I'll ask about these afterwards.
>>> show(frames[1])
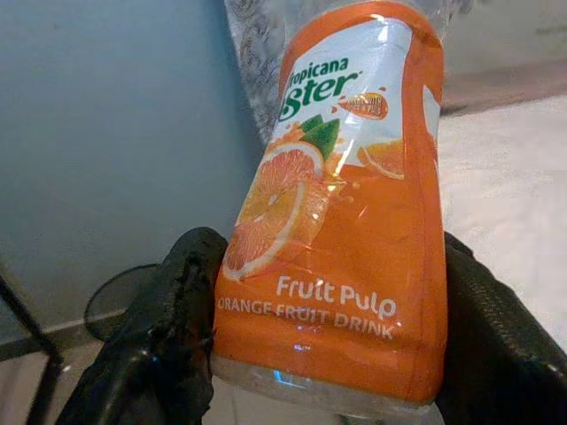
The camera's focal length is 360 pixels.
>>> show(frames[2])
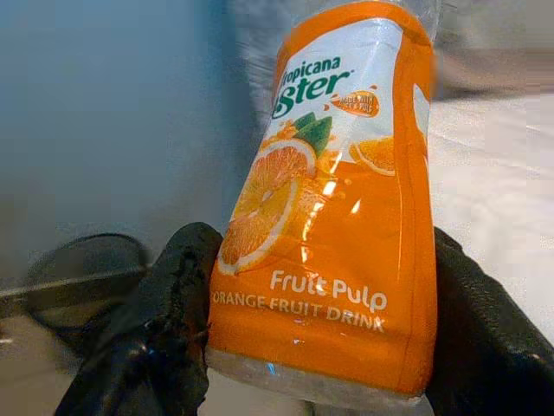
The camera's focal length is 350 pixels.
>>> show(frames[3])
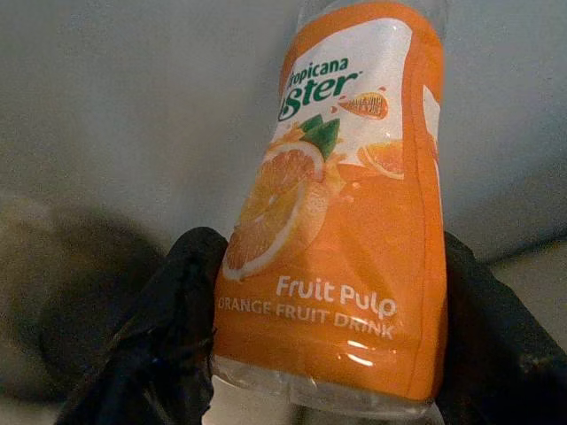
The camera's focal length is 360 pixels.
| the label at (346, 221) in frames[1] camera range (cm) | 7 |
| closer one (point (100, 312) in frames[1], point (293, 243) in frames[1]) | point (293, 243) in frames[1] |
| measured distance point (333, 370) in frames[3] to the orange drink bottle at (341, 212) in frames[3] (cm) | 3 |
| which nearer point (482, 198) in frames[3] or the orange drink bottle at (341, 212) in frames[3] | orange drink bottle at (341, 212) in frames[3] |
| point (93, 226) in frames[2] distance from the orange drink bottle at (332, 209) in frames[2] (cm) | 88 |
